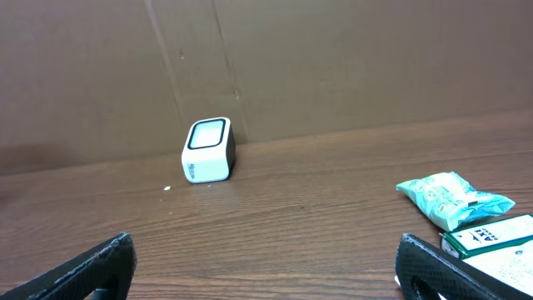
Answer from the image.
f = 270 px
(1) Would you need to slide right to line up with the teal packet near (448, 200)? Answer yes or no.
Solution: yes
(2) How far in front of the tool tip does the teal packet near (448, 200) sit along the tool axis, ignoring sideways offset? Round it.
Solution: 0.18 meters ahead.
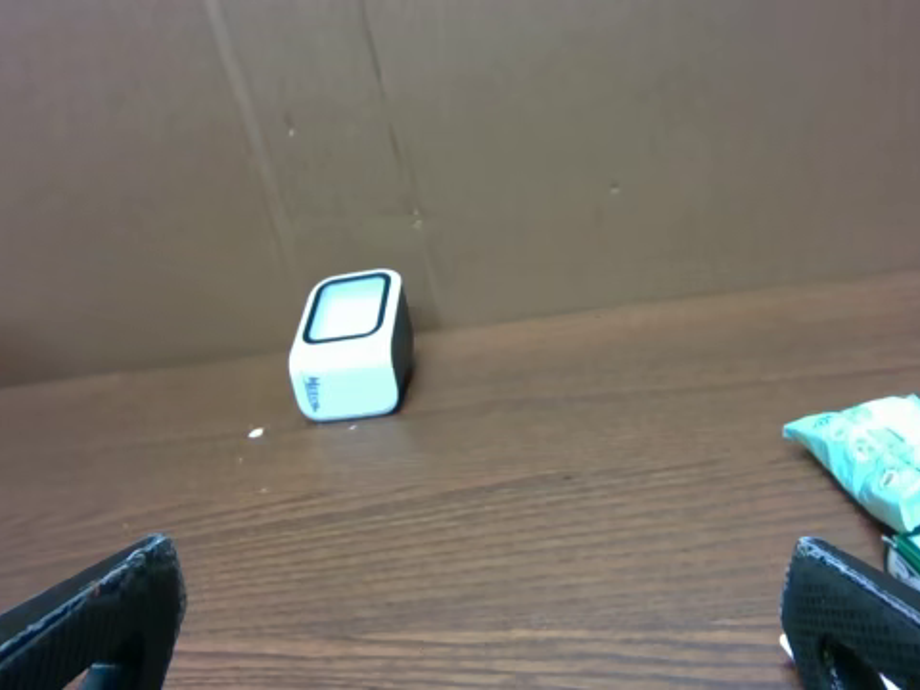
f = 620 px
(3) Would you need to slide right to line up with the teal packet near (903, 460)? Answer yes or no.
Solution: yes
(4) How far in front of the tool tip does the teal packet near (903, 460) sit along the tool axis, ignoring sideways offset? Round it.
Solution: 0.18 meters ahead.
